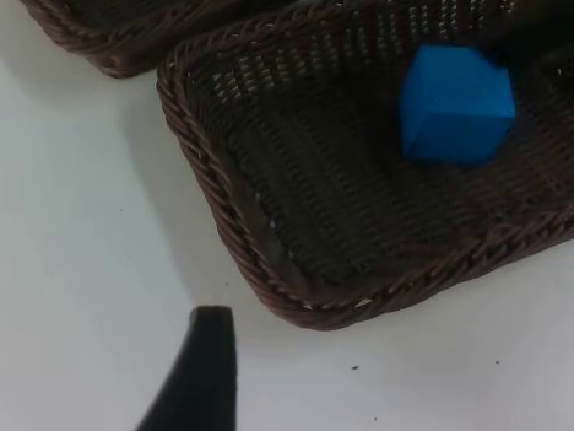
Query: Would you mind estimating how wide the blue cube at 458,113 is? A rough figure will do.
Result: 7 centimeters
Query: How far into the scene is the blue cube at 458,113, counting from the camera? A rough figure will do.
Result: 42 centimeters
